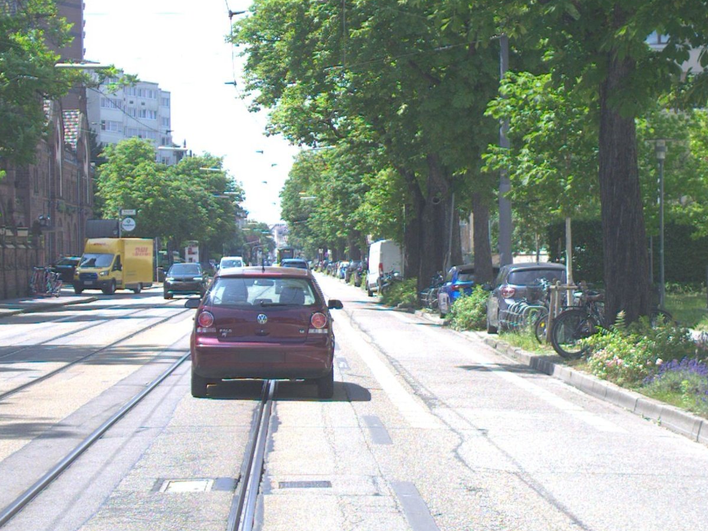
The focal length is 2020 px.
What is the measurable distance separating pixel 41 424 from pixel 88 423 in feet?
1.46

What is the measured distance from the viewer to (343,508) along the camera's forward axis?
40.8 feet

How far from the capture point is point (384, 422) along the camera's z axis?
749 inches

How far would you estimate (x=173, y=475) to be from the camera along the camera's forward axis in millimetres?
14181

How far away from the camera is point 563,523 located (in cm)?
1199

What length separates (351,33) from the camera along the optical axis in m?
48.1

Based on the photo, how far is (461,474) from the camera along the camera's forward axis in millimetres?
14619

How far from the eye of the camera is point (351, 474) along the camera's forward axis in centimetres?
1437

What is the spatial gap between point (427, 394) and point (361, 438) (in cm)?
615

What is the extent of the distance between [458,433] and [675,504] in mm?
5104

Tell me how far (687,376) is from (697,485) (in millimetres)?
8119

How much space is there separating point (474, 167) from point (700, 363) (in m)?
30.7

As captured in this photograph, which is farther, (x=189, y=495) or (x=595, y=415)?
(x=595, y=415)

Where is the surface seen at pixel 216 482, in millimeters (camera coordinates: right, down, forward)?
(-949, 1480, 13872)

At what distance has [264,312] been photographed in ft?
71.3

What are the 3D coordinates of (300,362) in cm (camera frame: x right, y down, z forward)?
(-58, 103, 2169)

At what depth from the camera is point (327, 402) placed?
2160 centimetres

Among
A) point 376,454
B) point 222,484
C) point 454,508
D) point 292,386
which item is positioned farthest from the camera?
point 292,386

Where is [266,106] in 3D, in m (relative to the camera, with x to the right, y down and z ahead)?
(-3.43, -6.22, 79.71)

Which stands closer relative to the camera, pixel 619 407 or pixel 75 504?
pixel 75 504

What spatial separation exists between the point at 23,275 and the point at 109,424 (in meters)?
61.0

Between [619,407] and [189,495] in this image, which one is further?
[619,407]

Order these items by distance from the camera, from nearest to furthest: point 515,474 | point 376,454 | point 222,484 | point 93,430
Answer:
point 222,484 → point 515,474 → point 376,454 → point 93,430
